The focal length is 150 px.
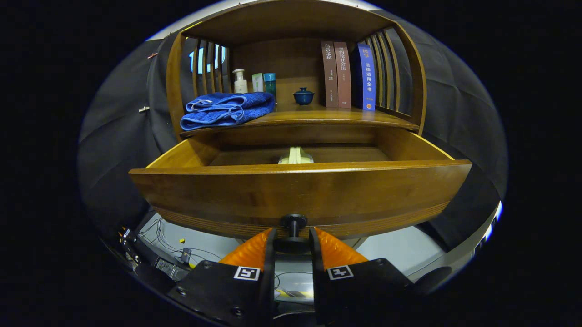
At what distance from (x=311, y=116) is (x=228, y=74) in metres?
0.445

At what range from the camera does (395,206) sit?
128 millimetres

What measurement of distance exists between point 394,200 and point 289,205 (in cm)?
10.6

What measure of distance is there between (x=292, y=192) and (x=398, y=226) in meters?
0.141

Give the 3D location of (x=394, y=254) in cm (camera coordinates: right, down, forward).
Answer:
(30.4, 29.4, 29.7)

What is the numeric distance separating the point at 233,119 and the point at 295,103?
31.1cm

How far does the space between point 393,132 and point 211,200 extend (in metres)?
0.388

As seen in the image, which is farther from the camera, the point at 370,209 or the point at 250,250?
the point at 370,209

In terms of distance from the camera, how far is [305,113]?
300mm

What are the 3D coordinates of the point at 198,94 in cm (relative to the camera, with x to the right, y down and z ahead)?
(-25.8, -23.1, 28.6)

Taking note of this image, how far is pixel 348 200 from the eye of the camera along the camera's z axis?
0.411ft

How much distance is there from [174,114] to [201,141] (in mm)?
115

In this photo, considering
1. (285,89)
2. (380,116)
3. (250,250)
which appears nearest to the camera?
(250,250)

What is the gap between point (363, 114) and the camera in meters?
0.286

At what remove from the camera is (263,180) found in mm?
116

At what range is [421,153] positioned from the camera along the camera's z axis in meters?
0.206

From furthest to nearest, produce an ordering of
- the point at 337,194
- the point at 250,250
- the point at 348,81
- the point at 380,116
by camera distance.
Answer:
the point at 348,81, the point at 380,116, the point at 337,194, the point at 250,250

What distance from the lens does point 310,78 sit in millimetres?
457

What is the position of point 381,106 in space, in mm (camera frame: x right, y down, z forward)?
(268, -223, 362)

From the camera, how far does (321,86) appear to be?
0.476 m

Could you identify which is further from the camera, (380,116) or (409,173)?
(380,116)

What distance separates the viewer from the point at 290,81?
47.2 cm
